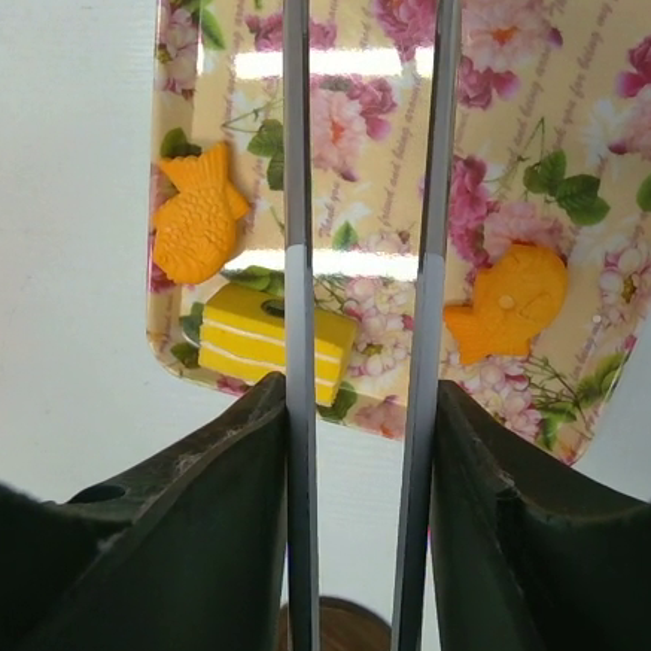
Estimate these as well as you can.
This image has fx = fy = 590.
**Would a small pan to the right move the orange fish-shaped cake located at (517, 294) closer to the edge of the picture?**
no

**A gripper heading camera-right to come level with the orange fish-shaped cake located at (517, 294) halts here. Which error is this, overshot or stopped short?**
stopped short

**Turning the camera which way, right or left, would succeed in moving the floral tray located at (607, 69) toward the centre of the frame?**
right

